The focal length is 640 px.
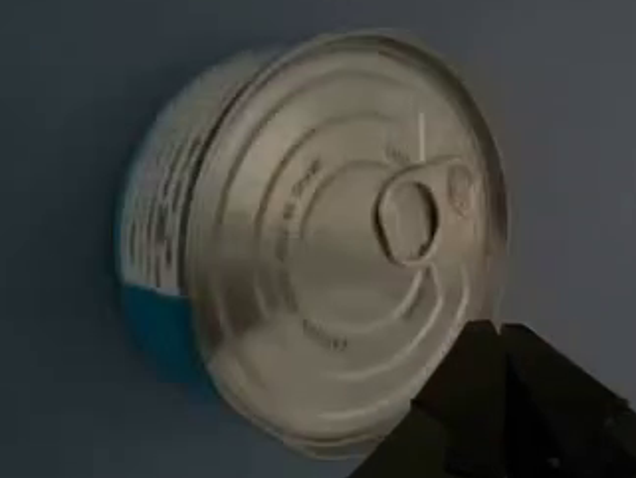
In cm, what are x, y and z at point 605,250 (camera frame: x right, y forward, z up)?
(12.5, 26.3, -0.5)

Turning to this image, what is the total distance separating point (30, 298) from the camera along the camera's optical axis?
131mm

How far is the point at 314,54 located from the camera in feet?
0.414

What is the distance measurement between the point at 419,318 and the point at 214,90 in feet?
0.210

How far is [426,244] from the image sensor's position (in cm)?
13.9

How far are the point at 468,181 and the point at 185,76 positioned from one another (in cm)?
6.6

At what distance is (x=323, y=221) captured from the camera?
12.8cm

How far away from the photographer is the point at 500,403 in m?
0.071

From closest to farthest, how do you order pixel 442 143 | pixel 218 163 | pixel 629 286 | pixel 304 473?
1. pixel 218 163
2. pixel 442 143
3. pixel 304 473
4. pixel 629 286

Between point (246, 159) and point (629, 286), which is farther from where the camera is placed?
point (629, 286)

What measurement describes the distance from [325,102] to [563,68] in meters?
0.143

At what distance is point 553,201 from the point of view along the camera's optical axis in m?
0.235

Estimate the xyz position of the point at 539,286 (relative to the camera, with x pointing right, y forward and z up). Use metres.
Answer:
(0.084, 0.235, -0.018)

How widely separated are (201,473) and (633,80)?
235 mm

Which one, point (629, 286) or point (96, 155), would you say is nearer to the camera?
point (96, 155)

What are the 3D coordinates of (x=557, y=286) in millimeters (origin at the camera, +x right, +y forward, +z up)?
(95, 243, -19)

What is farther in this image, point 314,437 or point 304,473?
point 304,473

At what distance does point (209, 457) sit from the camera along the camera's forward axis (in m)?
0.157

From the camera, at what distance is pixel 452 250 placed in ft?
0.475

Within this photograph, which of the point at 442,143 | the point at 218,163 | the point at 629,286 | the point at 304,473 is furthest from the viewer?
the point at 629,286

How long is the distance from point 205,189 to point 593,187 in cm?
18.9

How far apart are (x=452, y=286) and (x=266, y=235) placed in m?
0.048

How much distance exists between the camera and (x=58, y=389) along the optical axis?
13.6 cm
